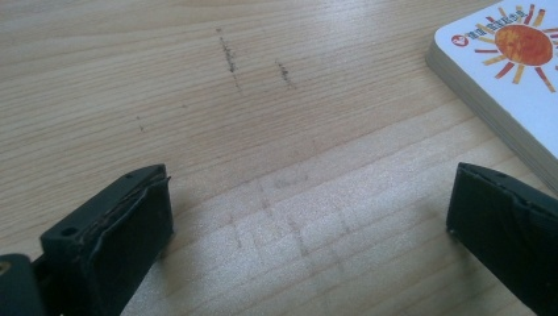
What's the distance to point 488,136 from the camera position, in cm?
11.2
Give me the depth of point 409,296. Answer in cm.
8.7
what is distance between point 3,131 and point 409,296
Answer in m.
0.163
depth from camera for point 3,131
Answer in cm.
11.4
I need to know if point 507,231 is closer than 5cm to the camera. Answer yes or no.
no
